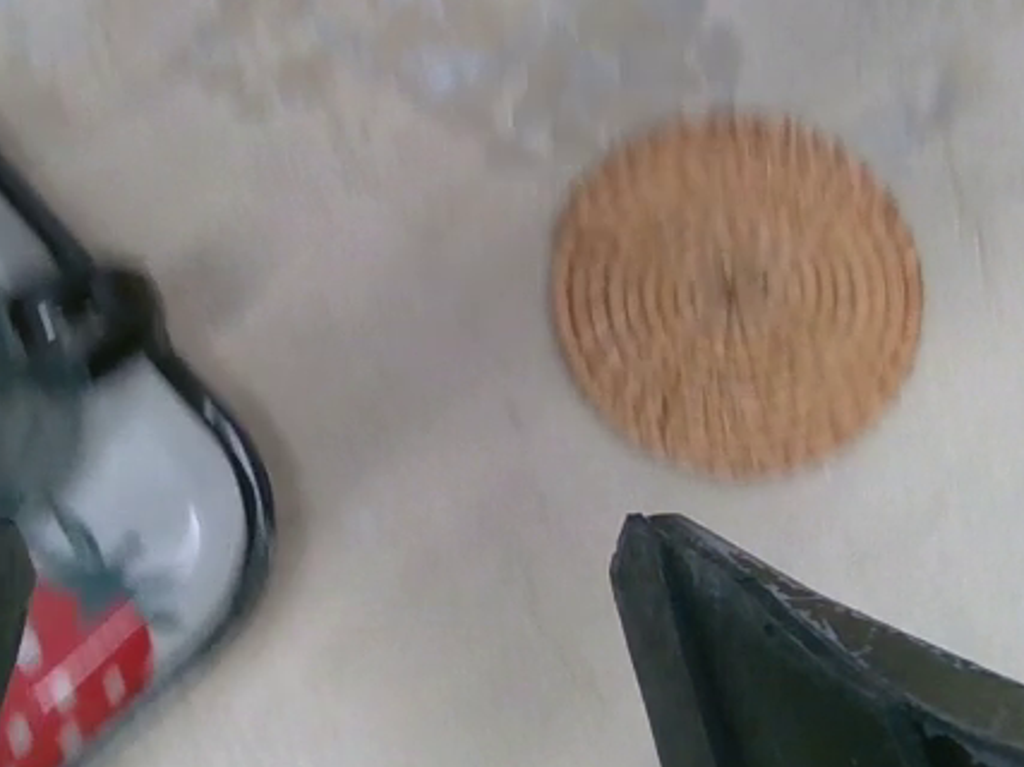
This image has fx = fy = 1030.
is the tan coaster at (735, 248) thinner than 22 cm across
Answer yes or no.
Yes.
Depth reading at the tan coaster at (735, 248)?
Its depth is about 30.1 cm.
